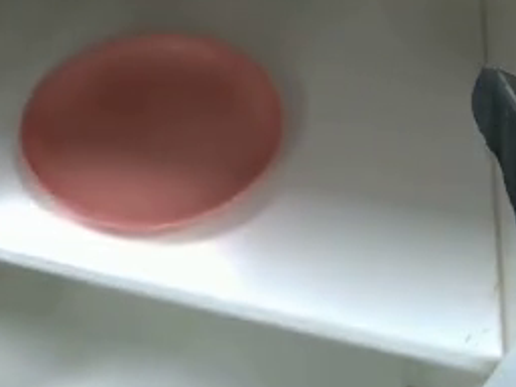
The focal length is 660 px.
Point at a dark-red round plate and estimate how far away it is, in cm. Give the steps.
Pixel: (150, 130)
Endpoints: (19, 136), (283, 136)
Size in the image = 283 − 19 = 264 px
Physical size ≈ 17.3 cm
Depth = focal length × physical size ÷ size in the image = 660 × 17.3 ÷ 264 = 43.2 cm
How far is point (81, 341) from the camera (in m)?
0.639
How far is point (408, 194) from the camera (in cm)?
40.5
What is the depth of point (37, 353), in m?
0.635
